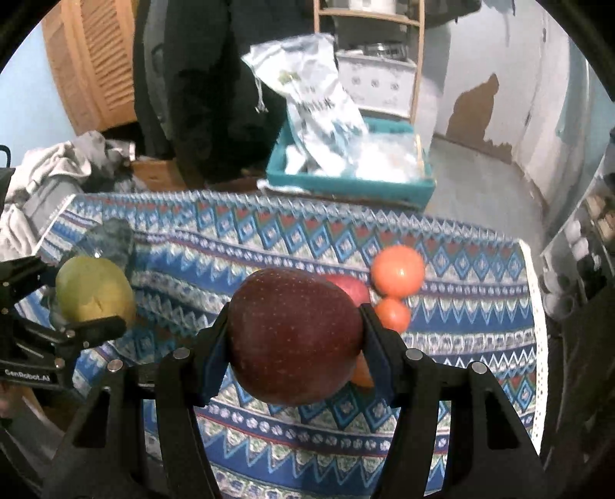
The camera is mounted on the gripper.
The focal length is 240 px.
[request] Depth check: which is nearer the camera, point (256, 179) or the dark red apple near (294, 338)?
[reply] Between the dark red apple near (294, 338) and point (256, 179), the nearer to the camera turns out to be the dark red apple near (294, 338).
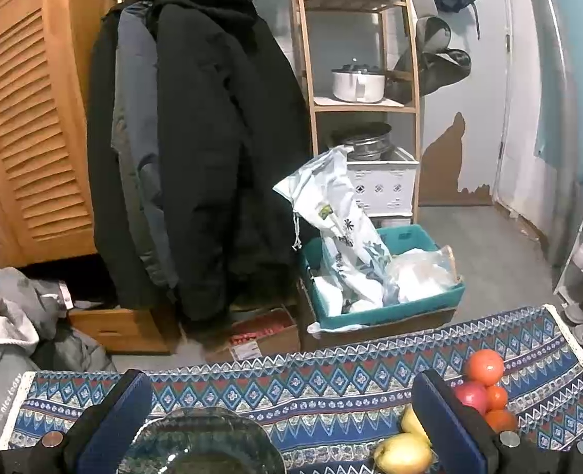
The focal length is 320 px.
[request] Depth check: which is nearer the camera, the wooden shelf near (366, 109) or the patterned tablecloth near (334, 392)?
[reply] Between the patterned tablecloth near (334, 392) and the wooden shelf near (366, 109), the nearer to the camera turns out to be the patterned tablecloth.
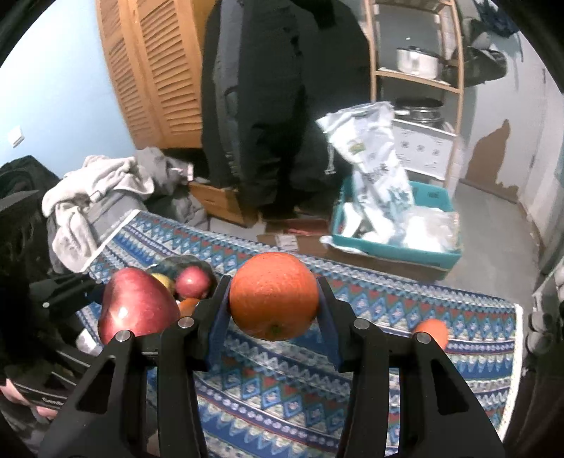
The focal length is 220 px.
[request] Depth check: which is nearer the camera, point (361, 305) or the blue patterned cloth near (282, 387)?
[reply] Between the blue patterned cloth near (282, 387) and point (361, 305), the nearer to the camera turns out to be the blue patterned cloth near (282, 387).
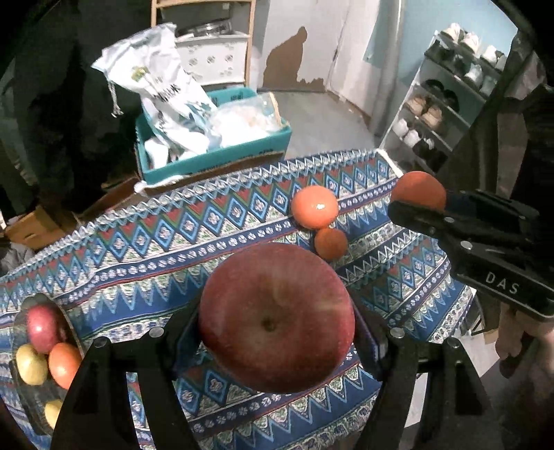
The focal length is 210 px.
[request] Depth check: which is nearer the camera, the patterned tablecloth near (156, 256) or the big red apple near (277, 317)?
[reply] Between the big red apple near (277, 317) and the patterned tablecloth near (156, 256), the nearer to the camera turns out to be the big red apple.
